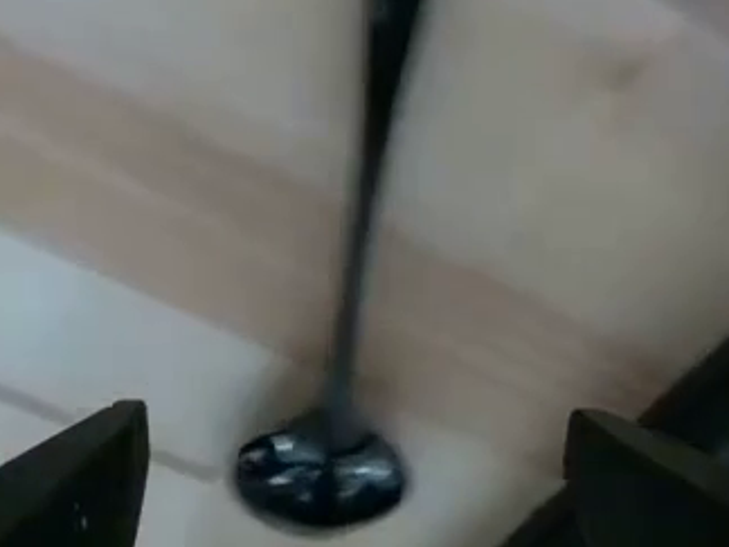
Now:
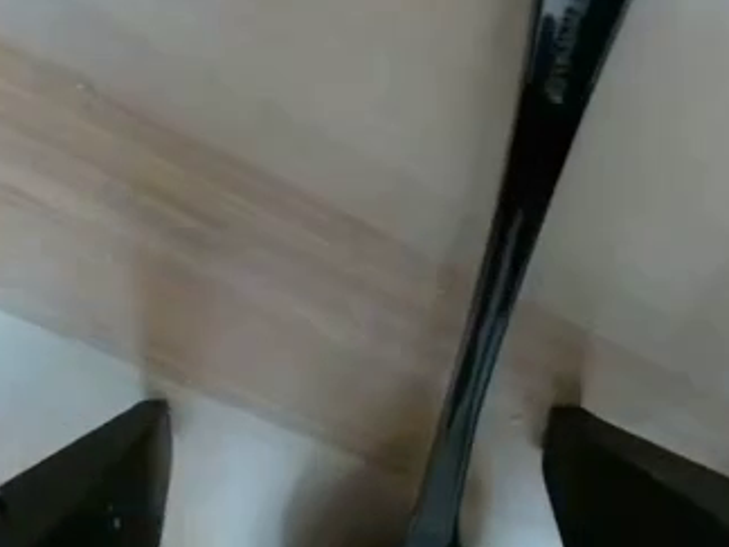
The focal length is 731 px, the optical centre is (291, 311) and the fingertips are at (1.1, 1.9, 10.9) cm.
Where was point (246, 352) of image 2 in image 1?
[193, 269]
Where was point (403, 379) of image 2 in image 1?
[311, 293]
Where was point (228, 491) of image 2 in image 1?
[192, 390]
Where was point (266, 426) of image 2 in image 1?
[214, 331]
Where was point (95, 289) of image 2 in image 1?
[74, 216]
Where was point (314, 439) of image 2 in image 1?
[250, 340]
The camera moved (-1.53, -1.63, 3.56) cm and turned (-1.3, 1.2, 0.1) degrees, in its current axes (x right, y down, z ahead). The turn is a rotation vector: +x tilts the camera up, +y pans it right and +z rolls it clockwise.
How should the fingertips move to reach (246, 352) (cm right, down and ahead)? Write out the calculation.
Same point in image 1: (193, 269)
Lens distortion: small
With the camera's turn undone = (193, 269) rotated by (1.3, -1.2, -0.1) degrees = (177, 252)
Disparity in y = 252 - 352 = -100 px
Pixels from centre = 252 - 311 = -59 px
Depth = (focal length * move down - pixels from centre * move ahead) / disparity = (731 * (-1.63) - (-59) * 3.56) / (-100) = (-1191.53 - (-210.04)) / (-100) = -981.49 / (-100) = 9.8 cm
Right of the camera = (x - centre x) * depth / focal length = (246 - 291) * 9.8 / 731 = -0.6 cm
Down from the camera = (y - centre y) * depth / focal length = (352 - 311) * 9.8 / 731 = 0.5 cm
Offset = (right, down, depth) - fingertips = (-0.6, 0.5, 9.8) - (1.1, 1.9, 10.9) = (-1.7, -1.4, -1.1) cm
Would the fingertips close on that exact spot? maybe
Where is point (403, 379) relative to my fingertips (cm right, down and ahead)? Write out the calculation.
Same point in image 1: (311, 293)
Lens distortion: small
With the camera's turn undone = (311, 293) rotated by (1.3, -1.2, -0.1) degrees = (296, 276)
Disparity in x = 296 - 403 = -107 px
Pixels from centre = 296 - 291 = 5 px
Depth = (focal length * move right - pixels from centre * move ahead) / disparity = (731 * (-1.53) - 5 * 3.56) / (-107) = (-1118.43 - 17.8) / (-107) = -1136.23 / (-107) = 10.6 cm
Right of the camera = (x - centre x) * depth / focal length = (403 - 291) * 10.6 / 731 = 1.6 cm
Down from the camera = (y - centre y) * depth / focal length = (379 - 311) * 10.6 / 731 = 1.0 cm
Offset = (right, down, depth) - fingertips = (1.6, 1.0, 10.6) - (1.1, 1.9, 10.9) = (0.5, -0.9, -0.3) cm
Would the fingertips close on that exact spot? yes
